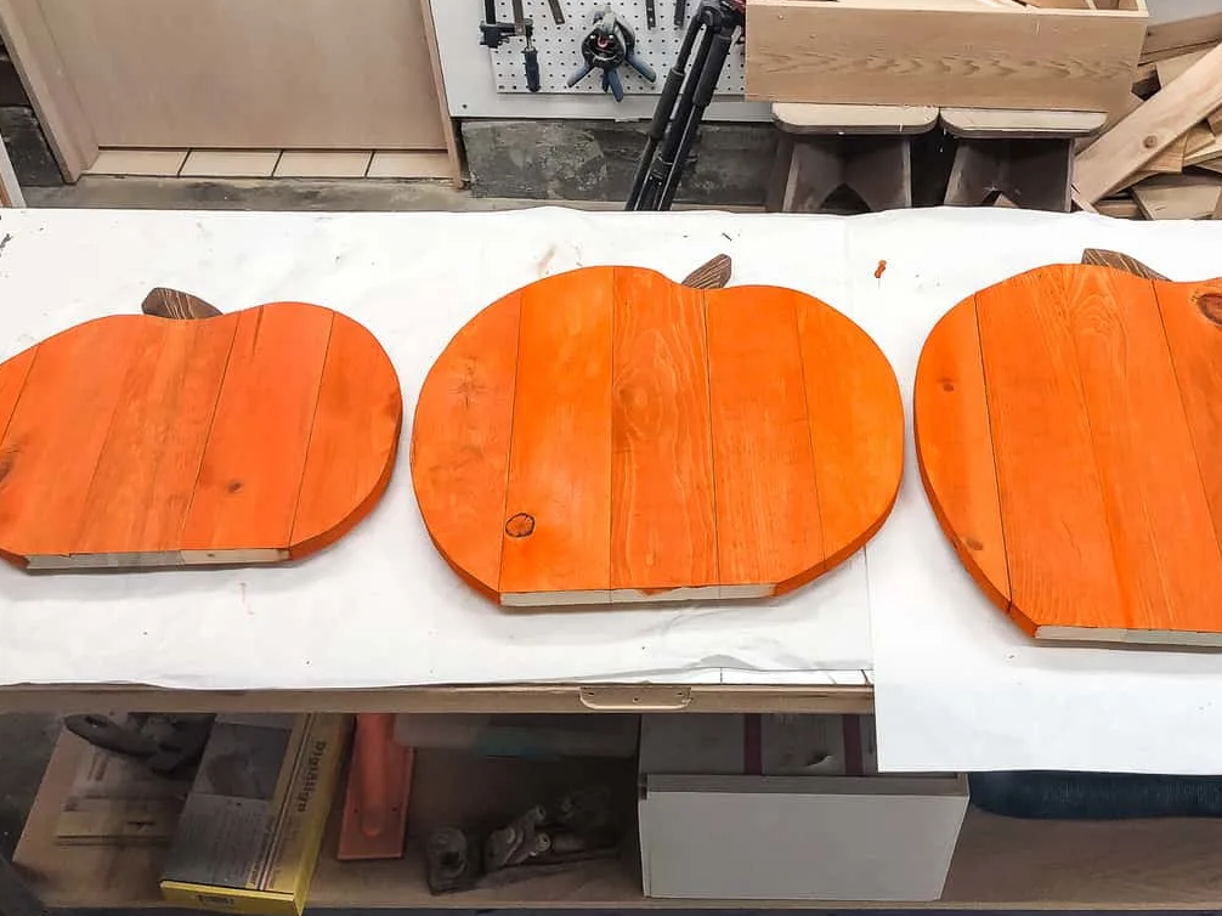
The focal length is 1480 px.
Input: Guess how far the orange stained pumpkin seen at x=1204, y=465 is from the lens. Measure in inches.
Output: 49.6 in
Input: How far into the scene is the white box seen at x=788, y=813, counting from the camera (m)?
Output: 1.395 m
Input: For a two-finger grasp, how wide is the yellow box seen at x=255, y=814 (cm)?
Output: 14.3 cm
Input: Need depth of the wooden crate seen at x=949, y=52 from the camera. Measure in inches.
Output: 81.5 in
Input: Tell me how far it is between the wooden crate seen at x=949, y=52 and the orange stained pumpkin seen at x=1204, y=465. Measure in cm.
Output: 100.9 cm
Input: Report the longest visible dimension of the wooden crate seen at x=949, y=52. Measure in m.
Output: 0.546 m
